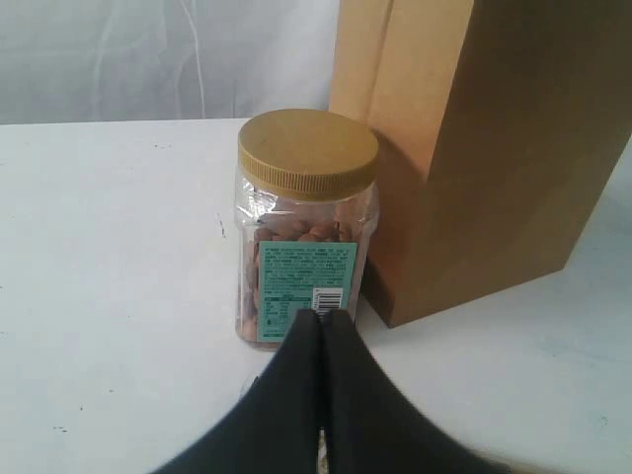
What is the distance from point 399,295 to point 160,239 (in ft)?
0.75

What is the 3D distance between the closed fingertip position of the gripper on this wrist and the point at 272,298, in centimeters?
19.9

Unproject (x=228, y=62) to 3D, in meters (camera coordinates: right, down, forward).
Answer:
(-0.119, -0.212, 0.679)

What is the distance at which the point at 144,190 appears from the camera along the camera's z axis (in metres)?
0.52

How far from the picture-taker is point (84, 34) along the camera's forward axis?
616mm

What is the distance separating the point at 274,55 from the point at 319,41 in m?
0.07

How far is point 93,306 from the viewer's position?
37.7cm

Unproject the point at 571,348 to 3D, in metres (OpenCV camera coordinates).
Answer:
(0.200, 0.104, 0.383)

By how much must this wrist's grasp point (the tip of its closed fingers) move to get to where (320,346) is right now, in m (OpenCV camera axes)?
(0.000, -0.006, -0.023)

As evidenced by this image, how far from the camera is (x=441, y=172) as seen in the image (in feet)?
1.00

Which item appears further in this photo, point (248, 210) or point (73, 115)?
point (73, 115)

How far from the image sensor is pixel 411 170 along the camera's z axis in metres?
0.32

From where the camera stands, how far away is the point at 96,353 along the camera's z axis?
34.2cm

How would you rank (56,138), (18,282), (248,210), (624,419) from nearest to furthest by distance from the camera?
(248,210) < (624,419) < (18,282) < (56,138)

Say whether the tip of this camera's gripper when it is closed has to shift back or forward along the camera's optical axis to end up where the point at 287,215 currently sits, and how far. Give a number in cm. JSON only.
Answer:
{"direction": "forward", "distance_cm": 16.0}

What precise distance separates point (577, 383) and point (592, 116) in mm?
191

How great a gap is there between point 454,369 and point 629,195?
15.77 inches

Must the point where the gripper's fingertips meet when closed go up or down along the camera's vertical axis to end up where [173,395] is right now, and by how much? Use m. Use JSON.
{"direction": "down", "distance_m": 0.086}

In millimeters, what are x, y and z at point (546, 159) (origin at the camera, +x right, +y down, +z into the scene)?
(163, -39, 345)

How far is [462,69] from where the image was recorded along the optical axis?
26.5 centimetres

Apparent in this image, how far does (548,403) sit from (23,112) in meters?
0.68

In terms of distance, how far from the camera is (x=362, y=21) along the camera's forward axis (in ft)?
1.09

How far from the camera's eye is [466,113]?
0.934 feet

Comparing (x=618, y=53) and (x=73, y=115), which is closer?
(x=618, y=53)

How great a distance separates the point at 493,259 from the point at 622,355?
0.399 ft

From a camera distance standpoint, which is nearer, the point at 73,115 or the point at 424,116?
the point at 424,116

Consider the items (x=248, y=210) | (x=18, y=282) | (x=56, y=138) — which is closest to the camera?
(x=248, y=210)
